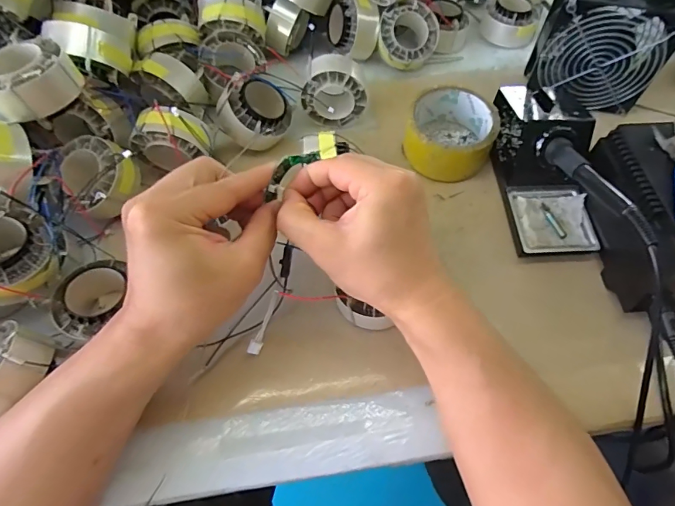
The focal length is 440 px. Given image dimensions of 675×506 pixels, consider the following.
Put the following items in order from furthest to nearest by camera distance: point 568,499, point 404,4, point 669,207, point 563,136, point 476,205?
point 404,4, point 476,205, point 563,136, point 669,207, point 568,499

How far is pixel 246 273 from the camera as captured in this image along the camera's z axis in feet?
0.884

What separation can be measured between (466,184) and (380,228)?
200mm

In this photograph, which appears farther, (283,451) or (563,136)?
(563,136)

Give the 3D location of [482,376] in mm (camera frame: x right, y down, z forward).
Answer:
(87, 74, 254)

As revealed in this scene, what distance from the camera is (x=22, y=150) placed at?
33.6cm

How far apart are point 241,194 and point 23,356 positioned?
18.0 centimetres

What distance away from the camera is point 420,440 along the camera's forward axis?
31.5 cm

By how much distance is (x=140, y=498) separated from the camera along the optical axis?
12.19 inches

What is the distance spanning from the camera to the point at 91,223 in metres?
0.390

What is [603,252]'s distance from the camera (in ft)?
1.204

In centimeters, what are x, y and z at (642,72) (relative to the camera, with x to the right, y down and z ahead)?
(30.5, -18.0, 41.3)

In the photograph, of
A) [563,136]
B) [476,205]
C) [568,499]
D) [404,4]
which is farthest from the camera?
[404,4]

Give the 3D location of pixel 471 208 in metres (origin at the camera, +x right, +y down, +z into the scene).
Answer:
(0.129, -0.043, 0.409)

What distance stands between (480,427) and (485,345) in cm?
5.0

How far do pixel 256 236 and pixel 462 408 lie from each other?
170 millimetres

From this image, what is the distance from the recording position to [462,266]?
377 millimetres

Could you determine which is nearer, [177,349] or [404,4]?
[177,349]

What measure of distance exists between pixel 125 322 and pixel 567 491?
0.276 m

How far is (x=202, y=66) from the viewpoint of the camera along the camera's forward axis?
0.442 m

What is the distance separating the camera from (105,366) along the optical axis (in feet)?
0.853

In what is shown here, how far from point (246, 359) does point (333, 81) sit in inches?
10.45

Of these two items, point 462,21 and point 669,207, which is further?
point 462,21
